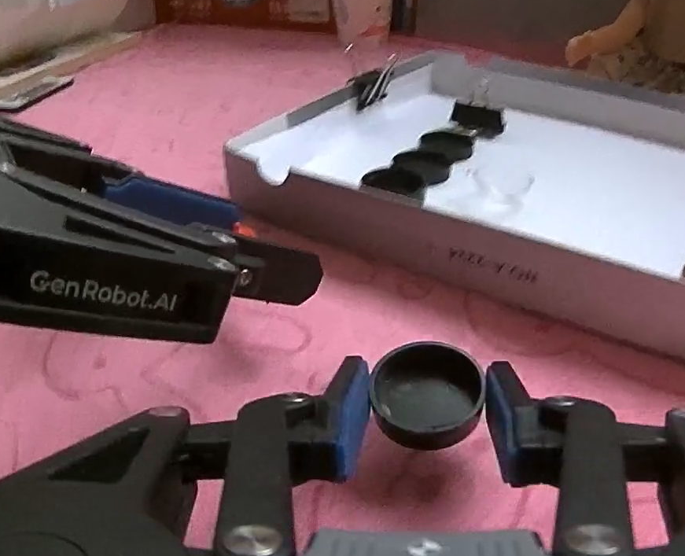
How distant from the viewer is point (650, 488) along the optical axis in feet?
0.51

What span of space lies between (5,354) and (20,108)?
386 mm

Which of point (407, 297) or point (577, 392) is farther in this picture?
point (407, 297)

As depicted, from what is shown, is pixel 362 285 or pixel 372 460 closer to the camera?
pixel 372 460

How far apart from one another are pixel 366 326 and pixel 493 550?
0.17 metres

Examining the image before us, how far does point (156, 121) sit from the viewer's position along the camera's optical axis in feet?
1.45

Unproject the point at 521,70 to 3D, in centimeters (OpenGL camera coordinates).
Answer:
(13.2, 15.5, -40.3)

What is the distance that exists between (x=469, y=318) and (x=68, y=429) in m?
0.16

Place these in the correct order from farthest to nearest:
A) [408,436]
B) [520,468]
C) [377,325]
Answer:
[377,325]
[408,436]
[520,468]

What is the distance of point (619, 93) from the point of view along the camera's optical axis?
365 millimetres

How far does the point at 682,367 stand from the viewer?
0.19 meters

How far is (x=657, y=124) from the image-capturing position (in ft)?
1.17

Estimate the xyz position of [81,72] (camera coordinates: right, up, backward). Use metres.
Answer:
(-0.311, 0.229, -0.606)

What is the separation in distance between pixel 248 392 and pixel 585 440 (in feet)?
0.47

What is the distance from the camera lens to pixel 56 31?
2.063 ft

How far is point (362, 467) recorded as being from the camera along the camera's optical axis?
0.17 metres

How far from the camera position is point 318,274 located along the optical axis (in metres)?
0.20

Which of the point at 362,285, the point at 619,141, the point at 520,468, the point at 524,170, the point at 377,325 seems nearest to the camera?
the point at 520,468

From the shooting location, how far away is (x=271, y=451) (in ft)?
0.27

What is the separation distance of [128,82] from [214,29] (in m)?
0.24

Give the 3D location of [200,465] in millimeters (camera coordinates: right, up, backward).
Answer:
(-24, -31, -91)

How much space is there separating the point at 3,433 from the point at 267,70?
432 millimetres

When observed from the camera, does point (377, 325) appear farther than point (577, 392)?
Yes
